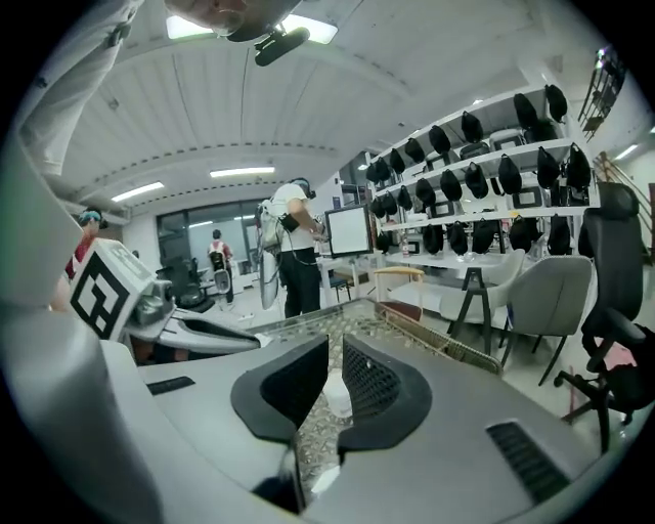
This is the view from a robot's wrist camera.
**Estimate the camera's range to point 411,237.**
roughly 160.2cm

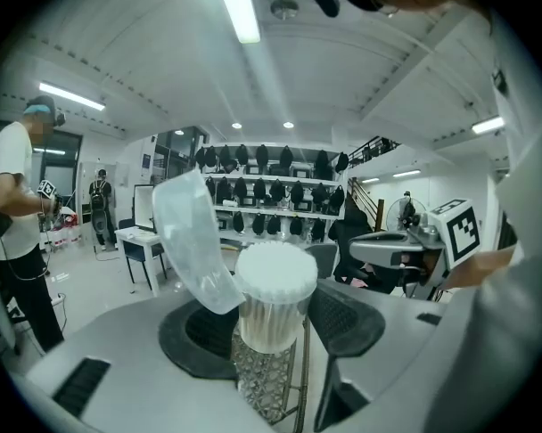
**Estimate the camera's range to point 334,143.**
roughly 200.8cm

